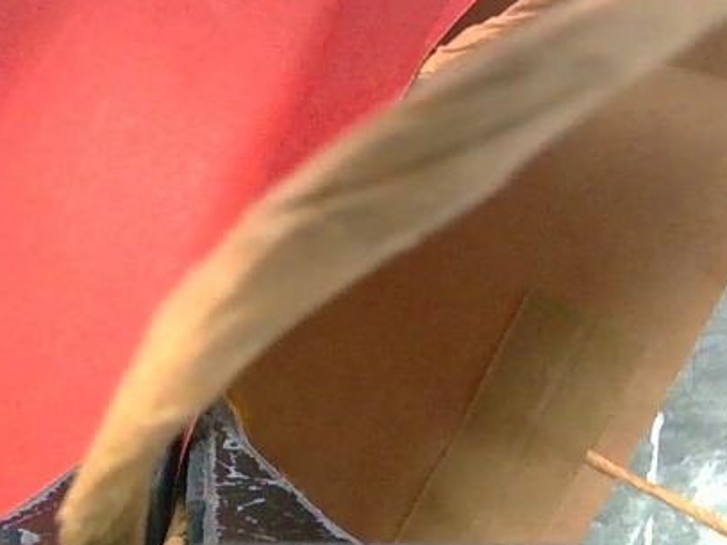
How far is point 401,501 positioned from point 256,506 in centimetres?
20.2

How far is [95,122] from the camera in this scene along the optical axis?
0.241 metres

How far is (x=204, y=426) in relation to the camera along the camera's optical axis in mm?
113

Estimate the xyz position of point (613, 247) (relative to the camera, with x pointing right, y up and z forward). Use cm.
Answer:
(7.5, 0.7, 25.5)

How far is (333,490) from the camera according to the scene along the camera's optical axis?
265 millimetres

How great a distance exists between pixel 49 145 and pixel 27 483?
0.108m

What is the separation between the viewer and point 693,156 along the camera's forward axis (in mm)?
236

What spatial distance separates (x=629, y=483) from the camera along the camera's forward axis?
0.307 metres

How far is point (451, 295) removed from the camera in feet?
0.893

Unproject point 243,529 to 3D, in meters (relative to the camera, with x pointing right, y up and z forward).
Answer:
(-0.012, -0.026, 0.077)

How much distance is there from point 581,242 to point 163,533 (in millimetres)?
197

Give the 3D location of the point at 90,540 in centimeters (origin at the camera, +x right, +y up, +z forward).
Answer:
(-2.6, -2.6, 7.1)

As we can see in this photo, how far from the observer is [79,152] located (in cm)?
24.0

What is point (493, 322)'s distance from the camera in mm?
275

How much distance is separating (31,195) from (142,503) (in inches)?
7.06

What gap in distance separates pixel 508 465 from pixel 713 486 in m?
0.107

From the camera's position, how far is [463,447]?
0.913 ft
